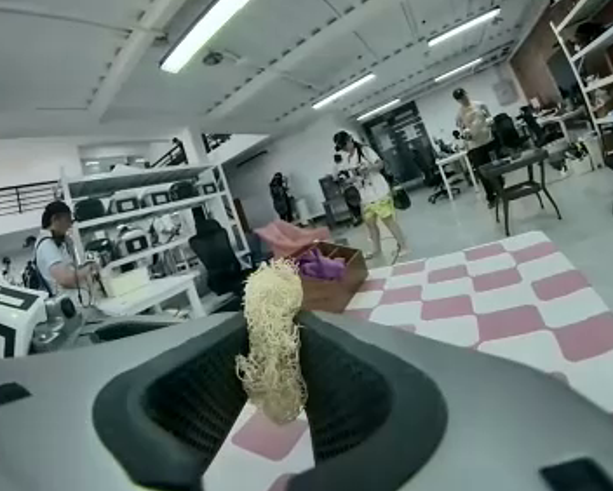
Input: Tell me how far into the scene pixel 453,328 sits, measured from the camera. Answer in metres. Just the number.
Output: 0.374
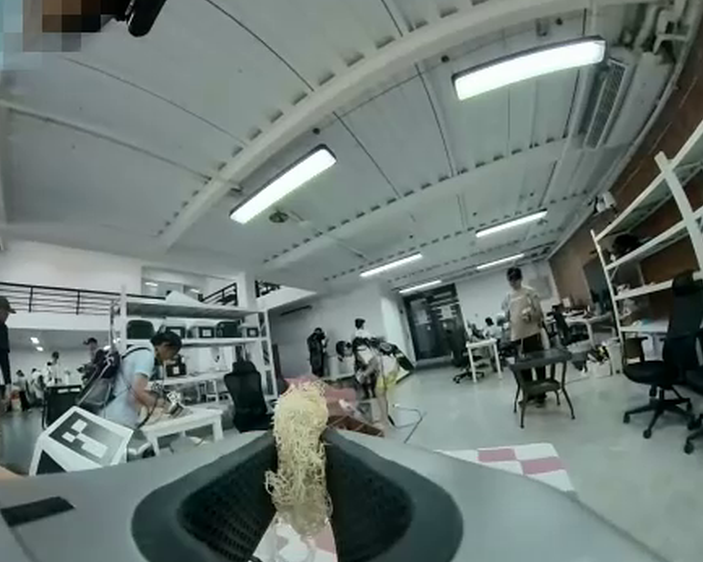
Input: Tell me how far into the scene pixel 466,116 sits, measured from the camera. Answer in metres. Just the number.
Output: 2.132
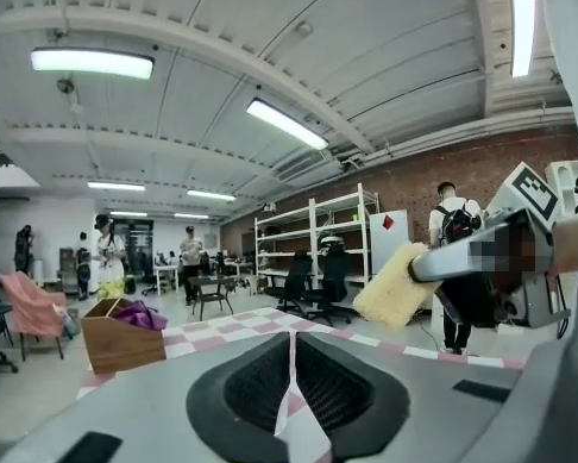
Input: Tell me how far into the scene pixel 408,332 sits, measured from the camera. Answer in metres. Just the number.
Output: 1.748
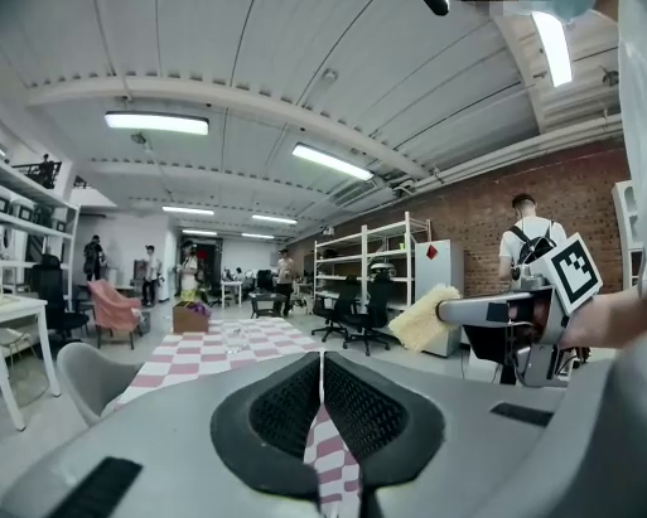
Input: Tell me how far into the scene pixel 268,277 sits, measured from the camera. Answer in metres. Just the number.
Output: 6.211
